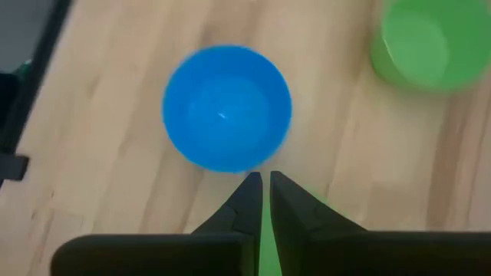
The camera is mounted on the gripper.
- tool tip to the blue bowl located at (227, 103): 175 millimeters
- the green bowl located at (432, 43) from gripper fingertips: 305 millimeters
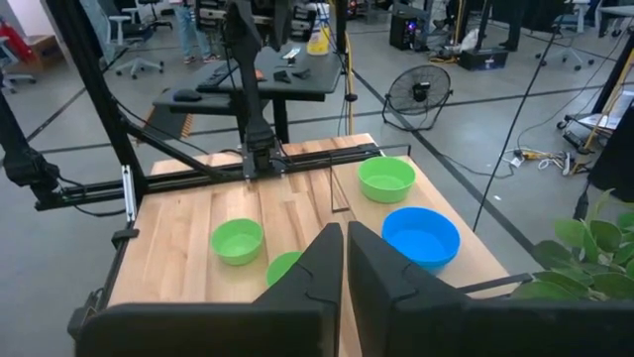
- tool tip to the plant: 265 millimeters
